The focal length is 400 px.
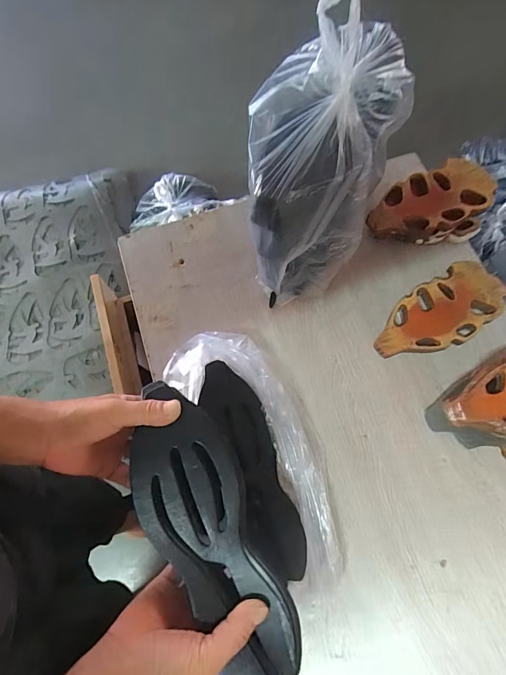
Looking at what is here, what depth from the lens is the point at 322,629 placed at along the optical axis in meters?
0.495

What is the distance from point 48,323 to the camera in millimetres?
1215

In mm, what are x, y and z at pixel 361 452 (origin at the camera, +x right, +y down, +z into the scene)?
(159, 168, 579)

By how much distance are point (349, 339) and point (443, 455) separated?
215 mm

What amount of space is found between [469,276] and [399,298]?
4.55 inches

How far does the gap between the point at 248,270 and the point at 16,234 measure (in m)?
1.039

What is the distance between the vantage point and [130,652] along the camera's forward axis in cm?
31.6

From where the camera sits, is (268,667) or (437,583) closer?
(268,667)

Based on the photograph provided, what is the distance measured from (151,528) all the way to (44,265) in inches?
45.27

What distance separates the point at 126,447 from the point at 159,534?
0.118 metres

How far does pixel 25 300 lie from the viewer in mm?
1242

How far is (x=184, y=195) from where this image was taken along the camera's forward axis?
4.403ft

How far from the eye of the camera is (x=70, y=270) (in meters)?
1.278

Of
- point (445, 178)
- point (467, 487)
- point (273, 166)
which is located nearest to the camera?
point (273, 166)

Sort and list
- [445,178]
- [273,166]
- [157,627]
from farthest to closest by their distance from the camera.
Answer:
[445,178], [273,166], [157,627]

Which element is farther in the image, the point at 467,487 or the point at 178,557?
the point at 467,487

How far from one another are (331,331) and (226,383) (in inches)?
7.68

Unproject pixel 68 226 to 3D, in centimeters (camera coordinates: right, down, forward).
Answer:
(-61.0, -36.8, 132.2)

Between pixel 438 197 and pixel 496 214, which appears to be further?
pixel 496 214

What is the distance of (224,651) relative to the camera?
1.060ft

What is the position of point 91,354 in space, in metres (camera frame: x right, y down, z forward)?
(-0.475, 0.051, 1.165)

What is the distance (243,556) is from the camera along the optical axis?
369mm

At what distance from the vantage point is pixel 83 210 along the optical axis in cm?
136.7
